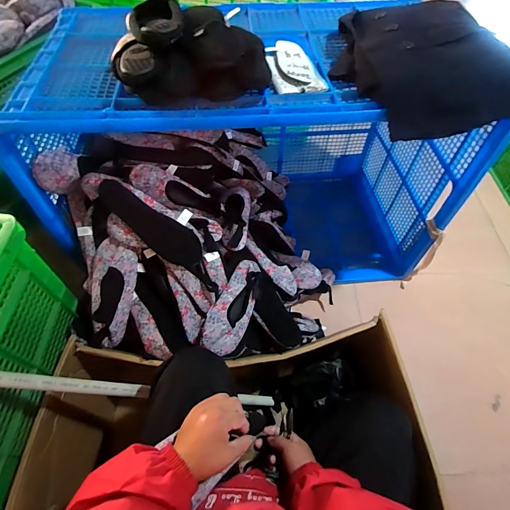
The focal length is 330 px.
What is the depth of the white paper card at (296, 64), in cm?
71.6
